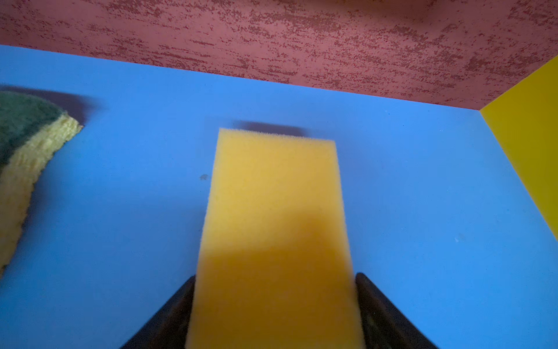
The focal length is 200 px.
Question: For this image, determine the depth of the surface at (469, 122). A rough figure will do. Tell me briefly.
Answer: The surface at (469, 122) has a depth from the camera of 20 centimetres.

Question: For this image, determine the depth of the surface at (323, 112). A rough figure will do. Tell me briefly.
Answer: The surface at (323, 112) has a depth from the camera of 17 centimetres.

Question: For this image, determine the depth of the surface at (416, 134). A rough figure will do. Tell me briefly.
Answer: The surface at (416, 134) has a depth from the camera of 18 centimetres.

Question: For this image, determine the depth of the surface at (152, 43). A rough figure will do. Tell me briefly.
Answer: The surface at (152, 43) has a depth from the camera of 31 centimetres.

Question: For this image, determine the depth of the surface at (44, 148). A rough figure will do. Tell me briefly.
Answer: The surface at (44, 148) has a depth from the camera of 11 centimetres.

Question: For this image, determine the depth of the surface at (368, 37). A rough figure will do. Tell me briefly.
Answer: The surface at (368, 37) has a depth from the camera of 29 centimetres.

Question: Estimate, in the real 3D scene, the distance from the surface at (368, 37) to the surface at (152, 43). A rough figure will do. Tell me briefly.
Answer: The 3D distance between the surface at (368, 37) and the surface at (152, 43) comes to 33 centimetres.

